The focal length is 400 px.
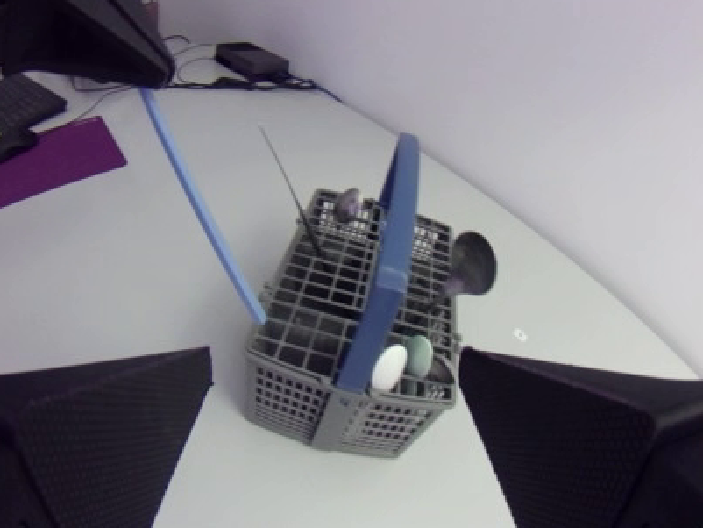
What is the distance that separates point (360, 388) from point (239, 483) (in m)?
0.151

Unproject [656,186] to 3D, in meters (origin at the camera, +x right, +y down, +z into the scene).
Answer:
(0.503, -0.123, 0.506)

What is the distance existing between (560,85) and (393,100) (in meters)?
0.391

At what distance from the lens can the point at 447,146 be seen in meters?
0.792

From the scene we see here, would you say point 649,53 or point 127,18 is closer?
point 127,18

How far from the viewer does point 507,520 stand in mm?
300

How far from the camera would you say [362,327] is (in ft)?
0.693

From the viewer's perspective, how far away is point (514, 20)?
0.575 meters

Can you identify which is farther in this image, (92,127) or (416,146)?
(92,127)

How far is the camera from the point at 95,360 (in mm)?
329

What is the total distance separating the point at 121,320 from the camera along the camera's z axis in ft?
1.220

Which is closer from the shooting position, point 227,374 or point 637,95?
point 227,374

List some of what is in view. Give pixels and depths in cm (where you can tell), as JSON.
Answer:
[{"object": "dark spoon", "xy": [467, 265], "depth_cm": 26.1}, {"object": "purple mat", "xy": [41, 153], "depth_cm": 54.9}, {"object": "long thin blue utensil", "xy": [195, 199]}, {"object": "pale spoon", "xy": [391, 367], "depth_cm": 24.0}, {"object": "grey cutlery basket", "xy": [355, 339], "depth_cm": 21.8}]

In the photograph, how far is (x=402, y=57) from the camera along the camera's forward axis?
0.784m

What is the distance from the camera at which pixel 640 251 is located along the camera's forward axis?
562 mm

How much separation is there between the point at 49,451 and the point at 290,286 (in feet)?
0.891

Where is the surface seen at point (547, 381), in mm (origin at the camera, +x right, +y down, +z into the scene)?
(36, 22, 65)

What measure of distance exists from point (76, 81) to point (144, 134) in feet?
1.493
